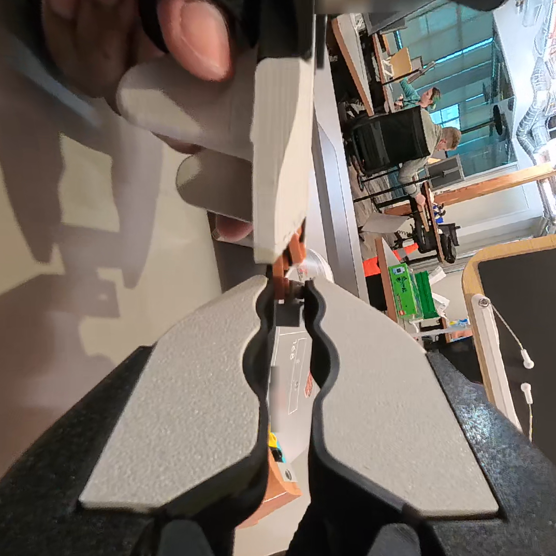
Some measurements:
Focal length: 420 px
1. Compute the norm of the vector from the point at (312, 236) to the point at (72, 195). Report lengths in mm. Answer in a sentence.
It comes to 321 millimeters.
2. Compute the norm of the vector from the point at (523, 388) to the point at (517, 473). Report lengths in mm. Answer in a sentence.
It comes to 494 millimeters.
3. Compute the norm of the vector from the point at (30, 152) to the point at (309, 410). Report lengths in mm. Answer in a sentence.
It comes to 259 millimeters.
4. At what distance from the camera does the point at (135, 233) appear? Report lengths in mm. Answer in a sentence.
It's roughly 212 millimeters from the lens.
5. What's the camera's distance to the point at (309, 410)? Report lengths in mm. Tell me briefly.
Close to 335 millimeters.
